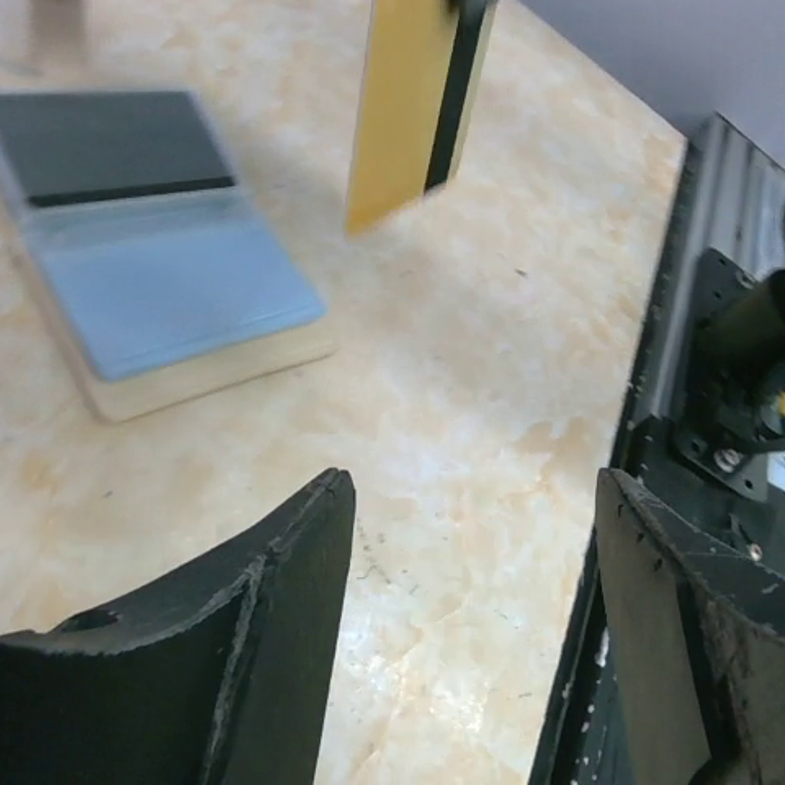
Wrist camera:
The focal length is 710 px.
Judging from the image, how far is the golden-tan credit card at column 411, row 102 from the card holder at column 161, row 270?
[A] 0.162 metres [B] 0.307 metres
[A] 0.162 metres
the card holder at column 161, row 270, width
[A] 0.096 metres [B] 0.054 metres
[A] 0.096 metres
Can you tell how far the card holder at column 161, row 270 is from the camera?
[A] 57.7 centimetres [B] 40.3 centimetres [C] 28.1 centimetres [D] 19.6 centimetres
[C] 28.1 centimetres
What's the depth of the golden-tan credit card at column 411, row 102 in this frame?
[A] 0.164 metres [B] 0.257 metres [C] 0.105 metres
[A] 0.164 metres
